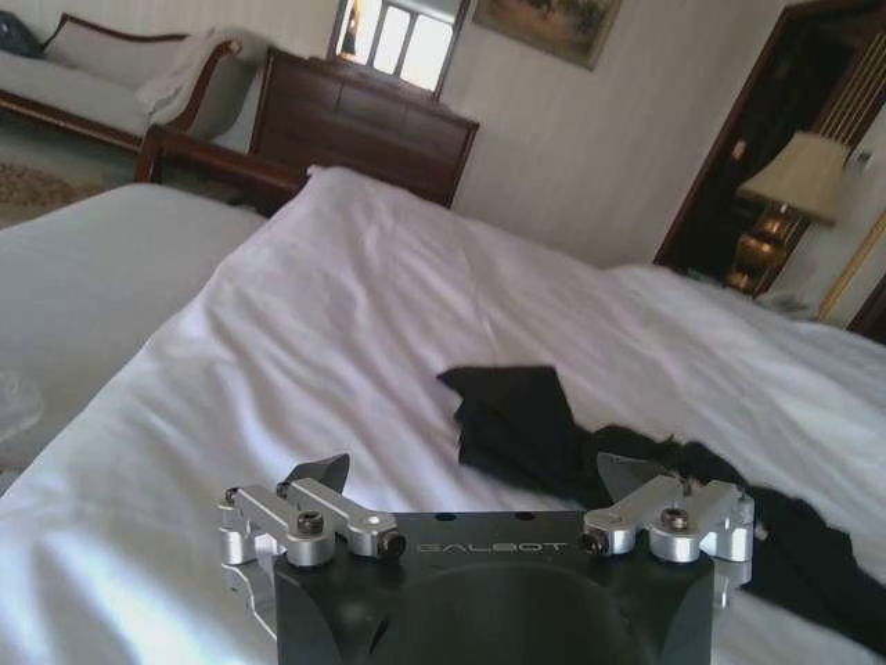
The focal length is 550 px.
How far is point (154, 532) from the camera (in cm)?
31.4
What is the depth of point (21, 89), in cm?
250.9
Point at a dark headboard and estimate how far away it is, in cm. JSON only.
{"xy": [324, 114], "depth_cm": 287.9}
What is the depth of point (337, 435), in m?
0.474
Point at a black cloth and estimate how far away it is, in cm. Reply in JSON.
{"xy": [521, 435], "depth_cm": 54.9}
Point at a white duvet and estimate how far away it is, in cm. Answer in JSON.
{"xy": [309, 349], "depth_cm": 59.4}
